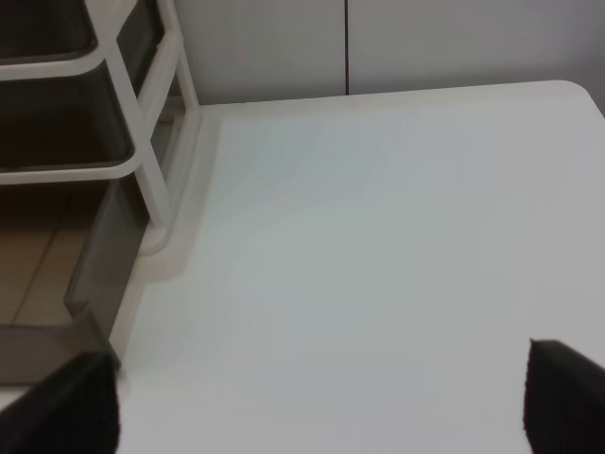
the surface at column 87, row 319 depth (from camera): 380 mm.
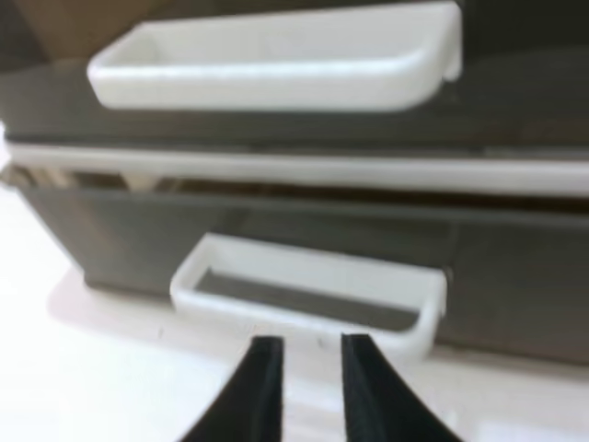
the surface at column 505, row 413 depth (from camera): 222 mm.
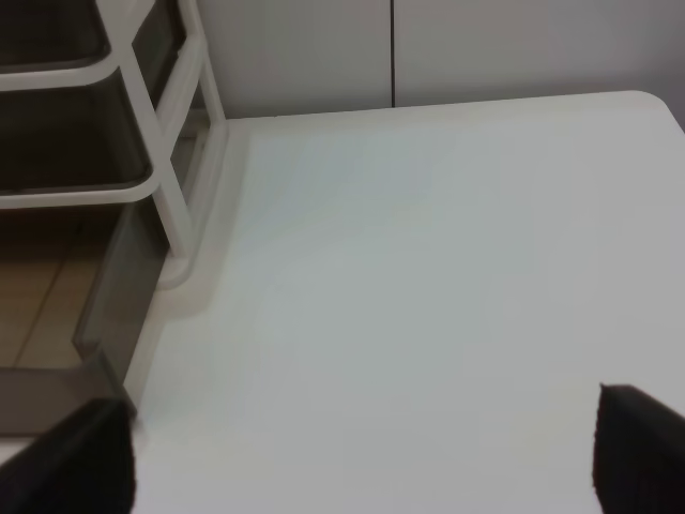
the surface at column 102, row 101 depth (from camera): 411 mm.
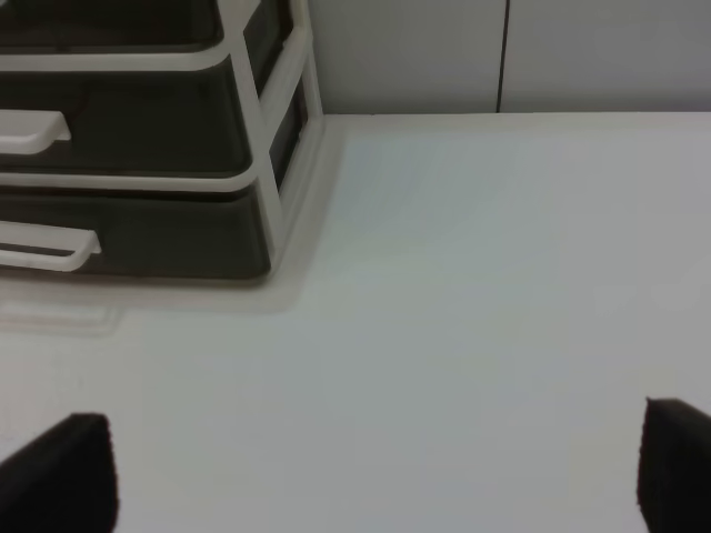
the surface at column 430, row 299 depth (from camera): 502 mm.
